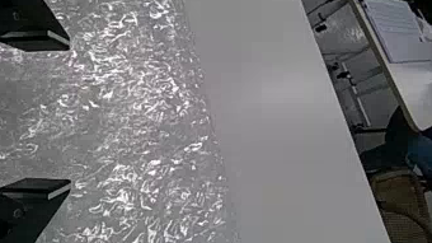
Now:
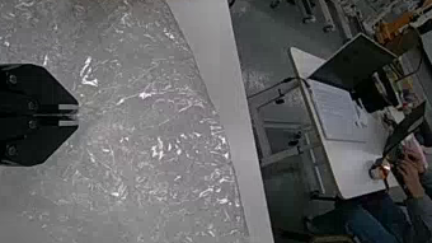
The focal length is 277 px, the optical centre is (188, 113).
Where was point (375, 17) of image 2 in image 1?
out of view
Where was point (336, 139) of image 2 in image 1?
[399, 60]
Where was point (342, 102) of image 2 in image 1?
[401, 15]
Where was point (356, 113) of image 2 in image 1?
[418, 27]
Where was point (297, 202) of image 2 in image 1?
hidden
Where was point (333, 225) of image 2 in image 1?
[387, 158]
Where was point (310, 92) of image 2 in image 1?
[364, 7]
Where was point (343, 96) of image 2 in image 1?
[402, 7]
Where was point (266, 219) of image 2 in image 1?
[359, 173]
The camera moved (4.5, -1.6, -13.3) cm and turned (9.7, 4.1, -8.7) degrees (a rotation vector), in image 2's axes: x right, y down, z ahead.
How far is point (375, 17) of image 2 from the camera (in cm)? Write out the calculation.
Same point in image 1: out of view, so can't triangulate
Depth ≈ 468.1 cm
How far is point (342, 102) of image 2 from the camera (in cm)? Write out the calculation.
Same point in image 1: (401, 15)
Lens distortion: small
Corrected for the turn = (401, 15) rotated by (-9.7, -4.1, 8.7) degrees = (373, 97)
Parallax in x = 373 − 342 = 31 px
Pixels from centre = 373 − 188 = 185 px
Depth = (focal length × move right − pixels from centre × move ahead) ÷ parallax = (277 × 4.5 − 185 × (-13.3)) ÷ 31 = (1246.5 − (-2460.5)) ÷ 31 = 3707 ÷ 31 = 119.6 cm
